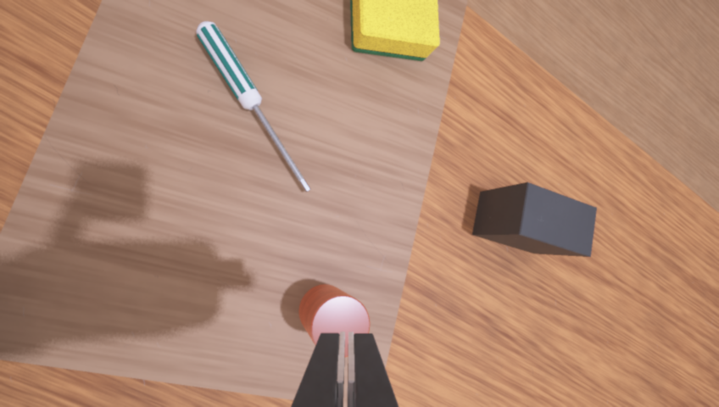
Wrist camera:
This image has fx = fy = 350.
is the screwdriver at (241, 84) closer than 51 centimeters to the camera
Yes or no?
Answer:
yes
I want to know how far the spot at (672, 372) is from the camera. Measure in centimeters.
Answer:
38.2
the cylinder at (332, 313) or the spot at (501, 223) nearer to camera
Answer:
cylinder at (332, 313)
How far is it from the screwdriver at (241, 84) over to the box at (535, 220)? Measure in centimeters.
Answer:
24.6
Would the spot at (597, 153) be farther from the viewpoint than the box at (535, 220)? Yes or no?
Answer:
yes
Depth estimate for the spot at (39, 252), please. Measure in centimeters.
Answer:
22.2
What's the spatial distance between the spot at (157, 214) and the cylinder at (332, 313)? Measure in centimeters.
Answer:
14.2
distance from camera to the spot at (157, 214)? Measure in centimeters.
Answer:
24.4
